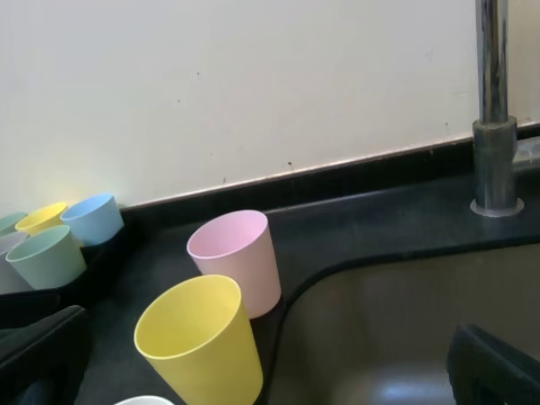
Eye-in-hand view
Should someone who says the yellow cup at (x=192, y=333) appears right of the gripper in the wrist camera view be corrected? yes
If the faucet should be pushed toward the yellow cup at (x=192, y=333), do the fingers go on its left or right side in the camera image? right
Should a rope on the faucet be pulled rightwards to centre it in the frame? no
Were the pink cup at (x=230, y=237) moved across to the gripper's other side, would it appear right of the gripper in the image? yes
